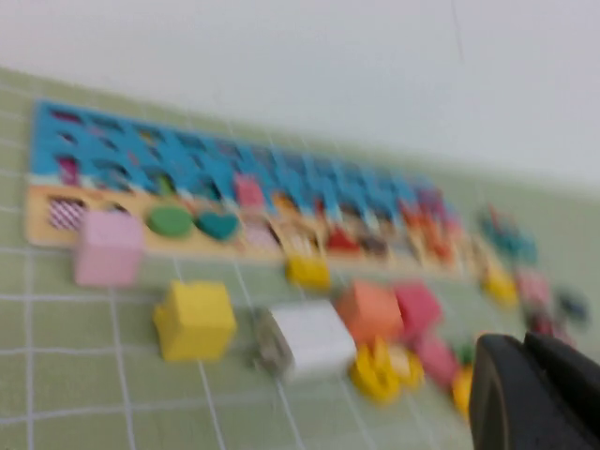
Verify: width of the white cube located at [305, 339] > 1 inch? (yes/no)
Yes
Verify: width of the pink cube located at [109, 252] > 0.91 inches? (yes/no)
Yes
From the camera, how far is the white cube located at [305, 339]?
14.3 inches
How far off is the pink cube located at [109, 252] from the white cube located at [305, 339]?
5.3 inches
